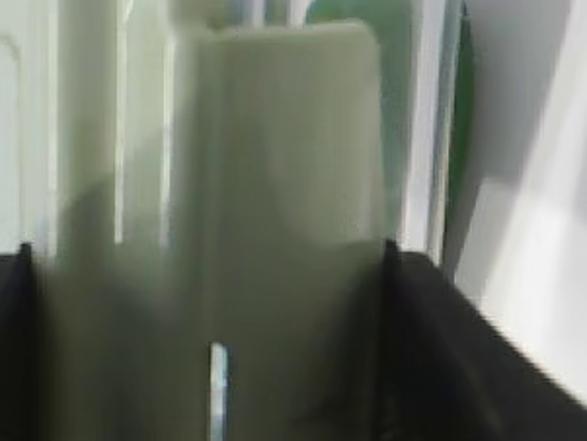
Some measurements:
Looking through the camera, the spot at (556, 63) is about 22 centimeters away.
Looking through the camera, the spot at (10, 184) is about 12 centimeters away.
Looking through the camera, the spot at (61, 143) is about 10 centimeters away.
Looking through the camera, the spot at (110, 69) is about 9 centimeters away.
